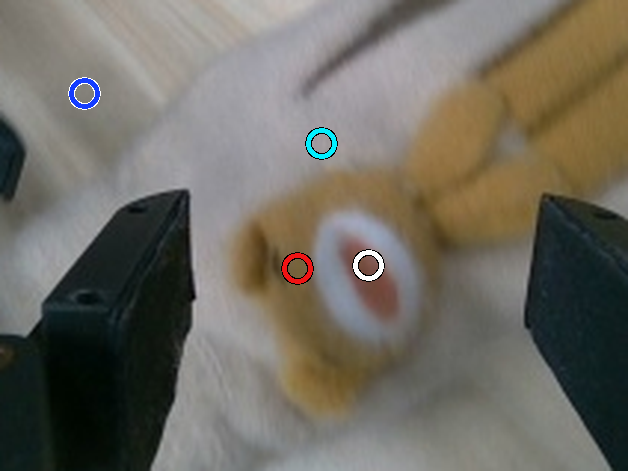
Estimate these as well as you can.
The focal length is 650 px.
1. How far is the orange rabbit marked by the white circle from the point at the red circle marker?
0.5 in
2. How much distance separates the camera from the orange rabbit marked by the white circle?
4.7 in
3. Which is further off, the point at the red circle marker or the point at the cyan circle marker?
The point at the cyan circle marker
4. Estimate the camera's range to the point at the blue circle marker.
7.9 in
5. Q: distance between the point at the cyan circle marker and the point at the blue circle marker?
3.8 in
